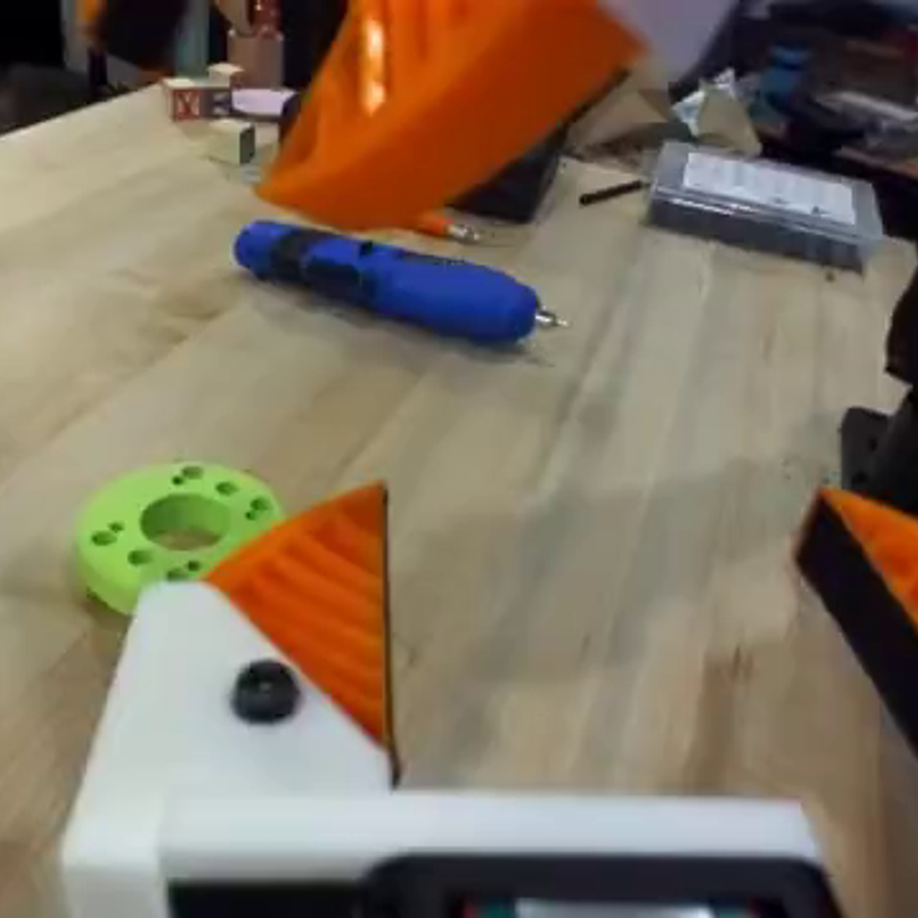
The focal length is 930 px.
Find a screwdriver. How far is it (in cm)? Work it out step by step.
Location: (447, 294)
Edges: (236, 248), (564, 323)
Size in pixels = √((564 - 236)² + (323 - 248)²) = 336 px
Actual size ≈ 22.7 cm
Depth = focal length · actual size / size in pixels = 930 · 22.7 / 336 = 62.8 cm
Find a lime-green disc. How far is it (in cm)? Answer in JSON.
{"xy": [174, 513], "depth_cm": 41.0}
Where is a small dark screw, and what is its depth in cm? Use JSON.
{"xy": [266, 684], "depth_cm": 12.4}
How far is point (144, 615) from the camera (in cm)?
14.2
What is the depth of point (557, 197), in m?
0.853
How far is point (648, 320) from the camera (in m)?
0.660
